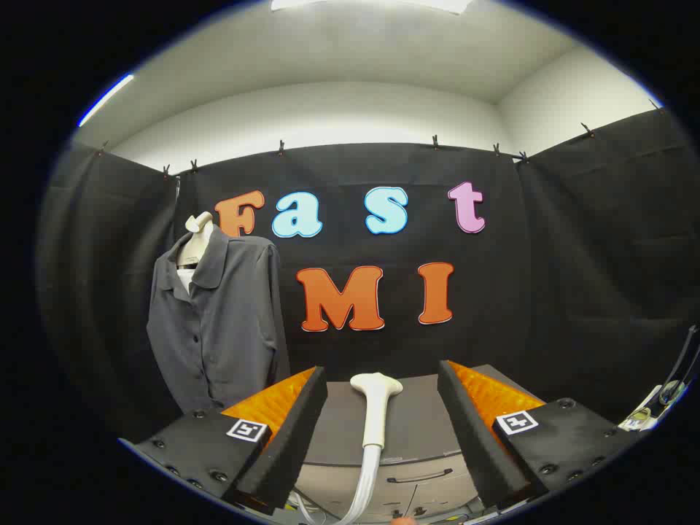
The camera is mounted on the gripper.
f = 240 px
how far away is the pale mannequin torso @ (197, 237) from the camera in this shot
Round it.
21 in
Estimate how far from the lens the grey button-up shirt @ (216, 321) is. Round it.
17 in
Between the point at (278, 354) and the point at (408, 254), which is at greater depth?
The point at (408, 254)
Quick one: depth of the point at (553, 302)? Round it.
37 in
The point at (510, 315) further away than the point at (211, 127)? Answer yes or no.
No
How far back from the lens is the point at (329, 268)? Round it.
44 in
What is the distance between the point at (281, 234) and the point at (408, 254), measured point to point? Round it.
25 in
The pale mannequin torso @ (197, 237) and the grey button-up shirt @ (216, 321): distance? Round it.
10 in
